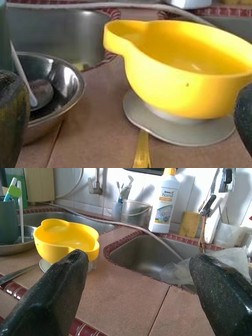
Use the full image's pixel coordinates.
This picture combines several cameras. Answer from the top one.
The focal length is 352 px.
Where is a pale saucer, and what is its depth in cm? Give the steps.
Pixel: (173, 122)
Opposite edges: (123, 110), (229, 137)
Size in pixels = √((229 - 123)² + (137 - 110)²) = 109 px
Physical size ≈ 8.6 cm
Depth = focal length × physical size / size in pixels = 352 × 8.6 / 109 = 27.8 cm
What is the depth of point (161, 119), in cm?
27.6
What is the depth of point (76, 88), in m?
0.297
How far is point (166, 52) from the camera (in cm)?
32.8
